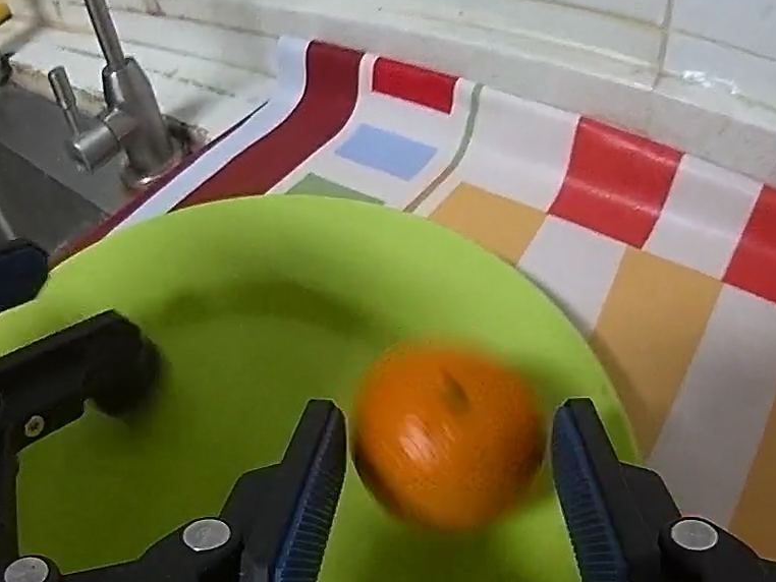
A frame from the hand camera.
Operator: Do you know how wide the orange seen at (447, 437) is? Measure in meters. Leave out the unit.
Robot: 0.035
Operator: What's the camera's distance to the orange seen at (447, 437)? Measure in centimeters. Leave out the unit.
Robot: 10.1
